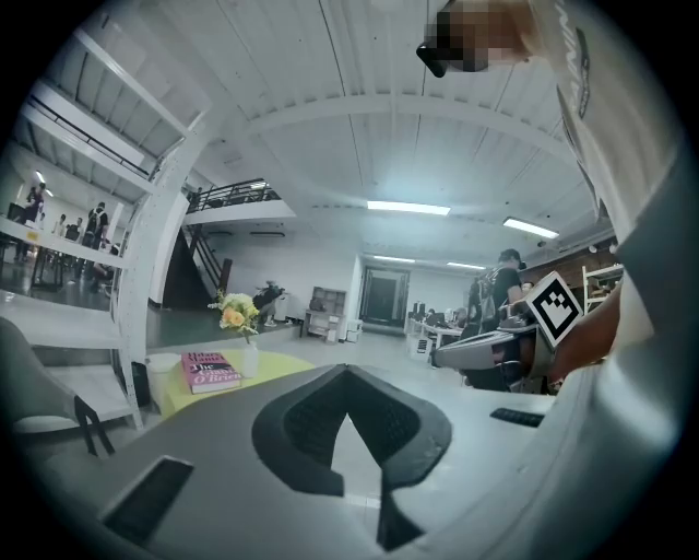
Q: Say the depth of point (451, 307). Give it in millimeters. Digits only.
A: 5911
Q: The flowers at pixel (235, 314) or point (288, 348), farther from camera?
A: point (288, 348)
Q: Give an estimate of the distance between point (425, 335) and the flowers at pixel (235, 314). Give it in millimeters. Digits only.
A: 4574
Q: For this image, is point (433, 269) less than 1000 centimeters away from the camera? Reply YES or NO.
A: YES
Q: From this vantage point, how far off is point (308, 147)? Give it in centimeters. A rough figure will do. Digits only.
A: 182
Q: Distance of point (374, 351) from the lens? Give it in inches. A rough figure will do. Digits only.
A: 143
